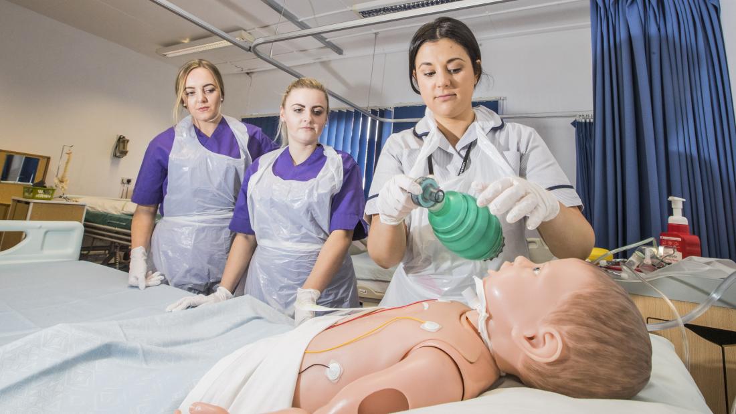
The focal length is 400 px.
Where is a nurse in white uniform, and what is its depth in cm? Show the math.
Position in the image: (463, 169)
Edge pixels: (447, 19), (463, 299)
Size in the image = √((463 - 447)² + (299 - 19)²) = 280 px
Actual size ≈ 72.9 cm
Depth = focal length · actual size / size in the image = 400 · 72.9 / 280 = 104.1 cm
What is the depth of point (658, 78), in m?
1.532
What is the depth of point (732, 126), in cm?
142.0
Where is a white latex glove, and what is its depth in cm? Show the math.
Position in the image: (517, 200)
Edge pixels: (472, 187), (559, 211)
Size in the image = √((559 - 472)² + (211 - 187)²) = 90 px
Actual size ≈ 18.2 cm
Depth = focal length · actual size / size in the image = 400 · 18.2 / 90 = 80.9 cm
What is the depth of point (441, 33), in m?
1.062
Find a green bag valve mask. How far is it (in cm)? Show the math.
Position in the image: (460, 221)
Edge pixels: (416, 181), (498, 254)
Size in the image = √((498 - 416)² + (254 - 181)²) = 110 px
Actual size ≈ 22.7 cm
Depth = focal length · actual size / size in the image = 400 · 22.7 / 110 = 82.5 cm
